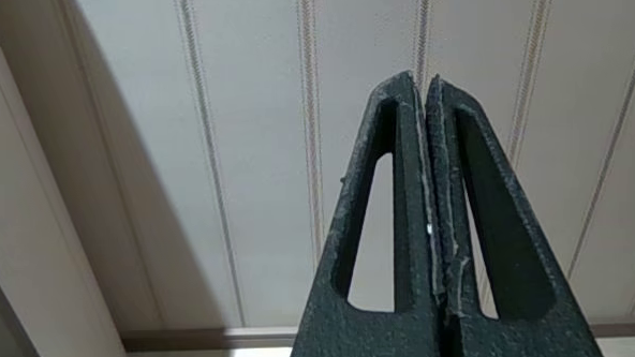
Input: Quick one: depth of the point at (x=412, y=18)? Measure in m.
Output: roughly 0.680 metres
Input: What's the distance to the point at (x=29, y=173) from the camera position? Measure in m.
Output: roughly 0.785 metres
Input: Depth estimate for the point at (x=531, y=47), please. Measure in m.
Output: roughly 0.687 metres
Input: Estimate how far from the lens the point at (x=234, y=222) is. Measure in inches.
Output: roughly 37.2 inches
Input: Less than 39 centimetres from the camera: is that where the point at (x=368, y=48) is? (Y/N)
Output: N
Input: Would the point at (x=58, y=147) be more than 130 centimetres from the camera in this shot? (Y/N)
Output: N
